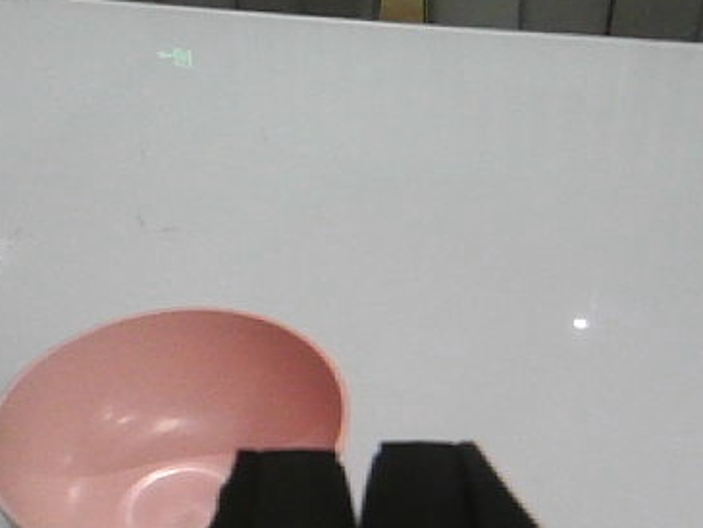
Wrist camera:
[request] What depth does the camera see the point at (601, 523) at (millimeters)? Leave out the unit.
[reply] 387
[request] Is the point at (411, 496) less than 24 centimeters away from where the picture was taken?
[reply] yes
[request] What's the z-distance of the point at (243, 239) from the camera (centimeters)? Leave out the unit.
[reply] 56.3
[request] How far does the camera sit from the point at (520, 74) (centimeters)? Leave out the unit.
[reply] 76.7
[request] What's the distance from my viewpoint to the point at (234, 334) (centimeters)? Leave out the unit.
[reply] 40.5
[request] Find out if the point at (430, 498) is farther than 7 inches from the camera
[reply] no
